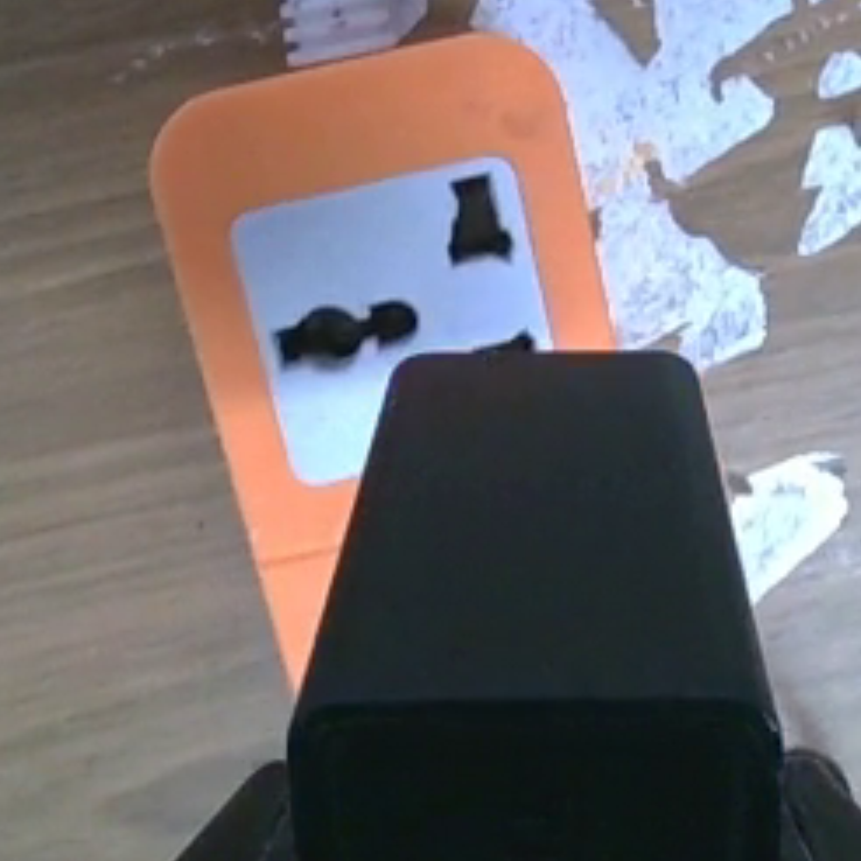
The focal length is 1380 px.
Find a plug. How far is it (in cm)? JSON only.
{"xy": [372, 215], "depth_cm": 15.9}
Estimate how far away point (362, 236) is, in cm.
16.0
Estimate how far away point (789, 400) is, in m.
0.201
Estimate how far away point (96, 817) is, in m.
0.205
